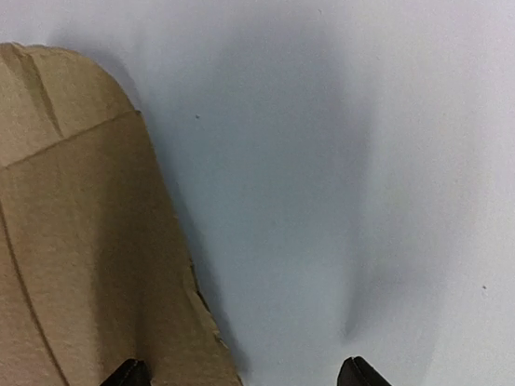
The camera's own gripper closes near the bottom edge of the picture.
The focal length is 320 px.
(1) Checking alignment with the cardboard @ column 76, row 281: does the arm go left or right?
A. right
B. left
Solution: B
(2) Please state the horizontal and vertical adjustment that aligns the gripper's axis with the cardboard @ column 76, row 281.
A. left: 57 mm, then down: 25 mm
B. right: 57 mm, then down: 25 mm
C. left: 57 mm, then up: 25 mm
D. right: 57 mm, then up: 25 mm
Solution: C
